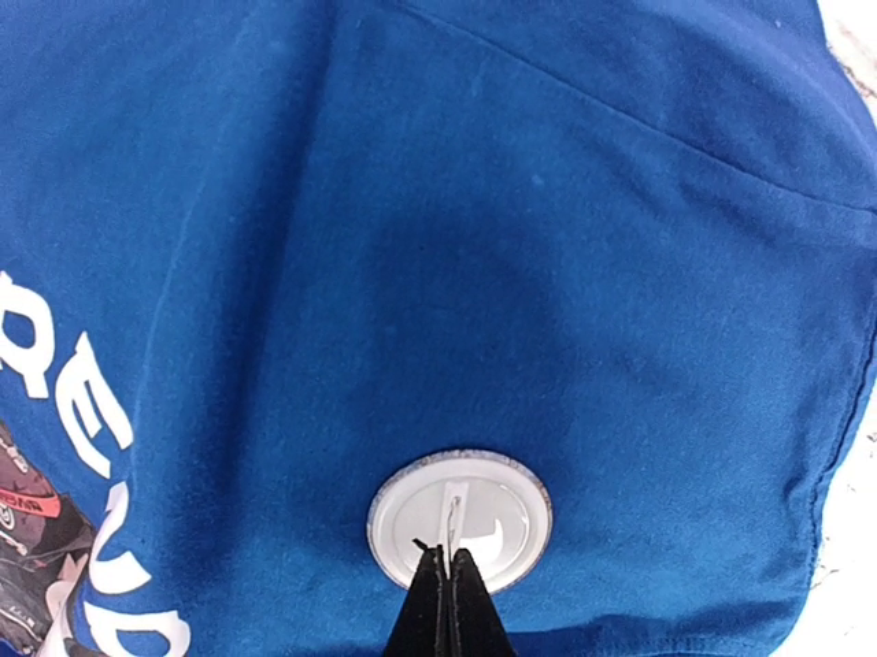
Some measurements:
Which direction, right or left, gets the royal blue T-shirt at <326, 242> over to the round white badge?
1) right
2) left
1

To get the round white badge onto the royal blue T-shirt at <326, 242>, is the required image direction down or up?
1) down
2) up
2

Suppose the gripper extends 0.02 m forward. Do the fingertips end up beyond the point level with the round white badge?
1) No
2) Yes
2

